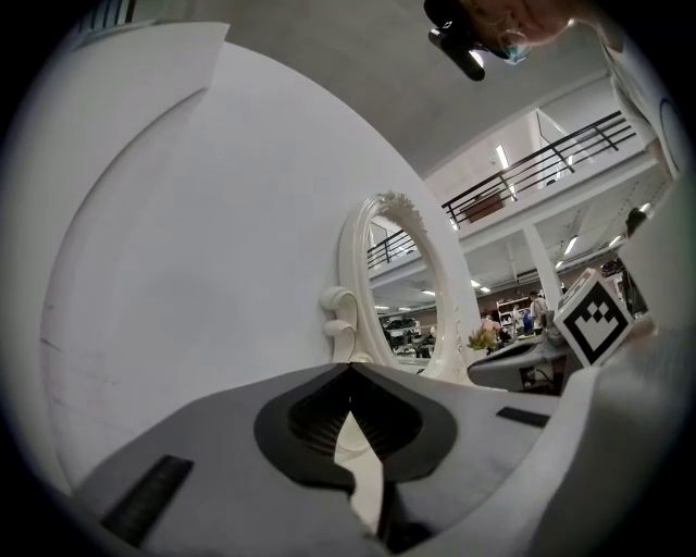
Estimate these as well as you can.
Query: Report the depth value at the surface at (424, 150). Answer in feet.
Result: 12
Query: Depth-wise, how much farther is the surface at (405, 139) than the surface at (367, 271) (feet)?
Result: 10
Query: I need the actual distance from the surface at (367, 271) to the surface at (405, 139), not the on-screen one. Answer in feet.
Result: 17
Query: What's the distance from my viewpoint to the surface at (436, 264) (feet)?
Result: 2
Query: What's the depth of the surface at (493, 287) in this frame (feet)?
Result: 17
